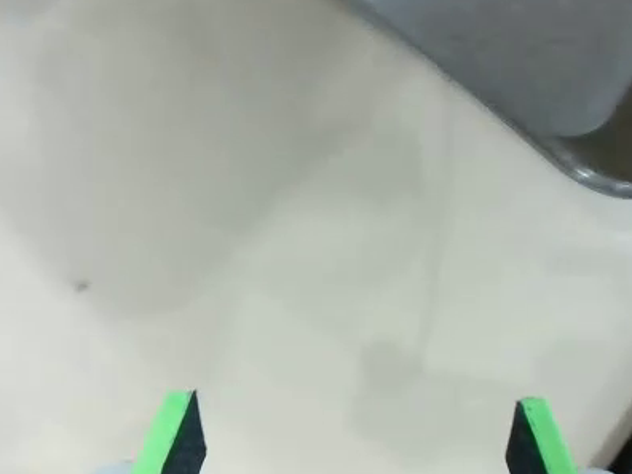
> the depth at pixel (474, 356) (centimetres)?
That's 27.2 centimetres.
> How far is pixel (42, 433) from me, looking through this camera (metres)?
The camera is 0.258 metres from pixel (42, 433).
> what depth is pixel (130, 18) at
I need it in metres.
Its depth is about 0.287 metres.
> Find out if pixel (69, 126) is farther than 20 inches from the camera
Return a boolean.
False
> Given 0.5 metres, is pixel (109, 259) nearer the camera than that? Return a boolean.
True
